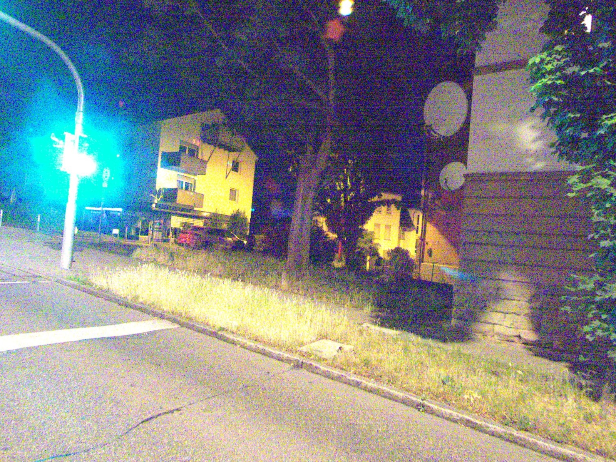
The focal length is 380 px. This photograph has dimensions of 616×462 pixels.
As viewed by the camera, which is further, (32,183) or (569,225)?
(32,183)

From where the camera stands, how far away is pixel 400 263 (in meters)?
14.0

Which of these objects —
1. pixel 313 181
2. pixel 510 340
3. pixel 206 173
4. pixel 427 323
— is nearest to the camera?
pixel 510 340

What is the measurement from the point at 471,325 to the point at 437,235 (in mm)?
14899

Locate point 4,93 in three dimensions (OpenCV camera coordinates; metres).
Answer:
(-16.62, -7.25, 21.85)

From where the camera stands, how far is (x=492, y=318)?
6724 mm

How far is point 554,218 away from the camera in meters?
6.38

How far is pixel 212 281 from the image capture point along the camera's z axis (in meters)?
8.79

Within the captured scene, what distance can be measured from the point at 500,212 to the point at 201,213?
29910 mm

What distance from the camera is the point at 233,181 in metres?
36.6

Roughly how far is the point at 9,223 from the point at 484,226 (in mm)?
27624

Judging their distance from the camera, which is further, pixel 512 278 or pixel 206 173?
pixel 206 173

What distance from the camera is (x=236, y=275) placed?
1110cm

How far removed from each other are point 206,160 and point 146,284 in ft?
92.0

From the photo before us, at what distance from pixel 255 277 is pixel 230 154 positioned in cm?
2695

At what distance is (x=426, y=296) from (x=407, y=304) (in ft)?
5.89

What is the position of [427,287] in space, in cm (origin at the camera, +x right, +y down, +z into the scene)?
(462, 209, 1438)

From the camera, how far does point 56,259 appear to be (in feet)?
36.5

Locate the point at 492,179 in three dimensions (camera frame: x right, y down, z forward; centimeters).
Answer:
(345, -93, 695)

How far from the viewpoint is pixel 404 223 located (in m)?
42.9

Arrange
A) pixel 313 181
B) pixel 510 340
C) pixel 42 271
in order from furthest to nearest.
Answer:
pixel 313 181
pixel 42 271
pixel 510 340

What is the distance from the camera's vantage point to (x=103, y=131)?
34016 millimetres
